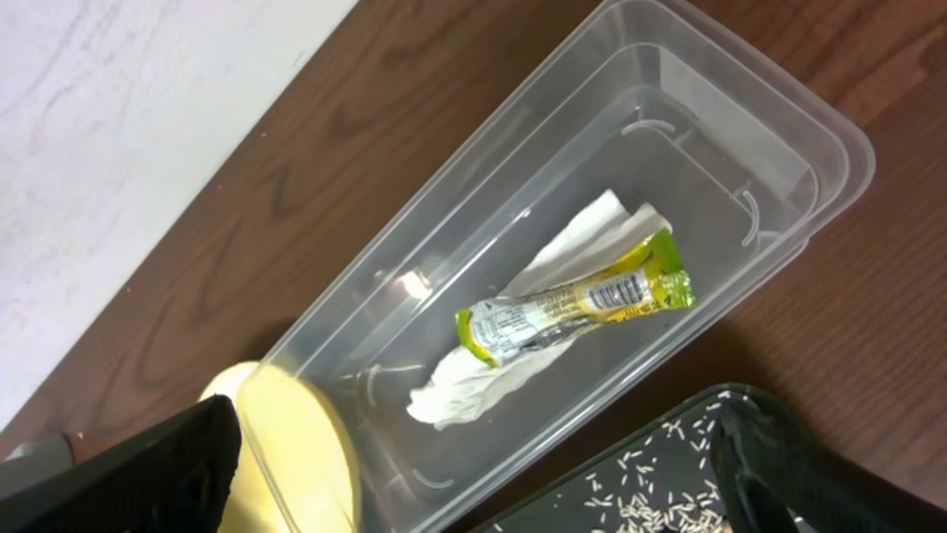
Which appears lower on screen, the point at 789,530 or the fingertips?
In the picture, the point at 789,530 appears lower than the fingertips.
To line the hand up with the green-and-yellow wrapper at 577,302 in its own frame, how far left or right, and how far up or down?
To center the green-and-yellow wrapper at 577,302 on the tool axis, the gripper moves 5.5 centimeters to the right and 5.0 centimeters down.
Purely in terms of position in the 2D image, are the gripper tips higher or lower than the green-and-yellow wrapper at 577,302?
The gripper tips are lower in the 2D image.
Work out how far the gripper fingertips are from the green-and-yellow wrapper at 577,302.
The green-and-yellow wrapper at 577,302 sits 16.4 centimeters from the gripper's fingertips.
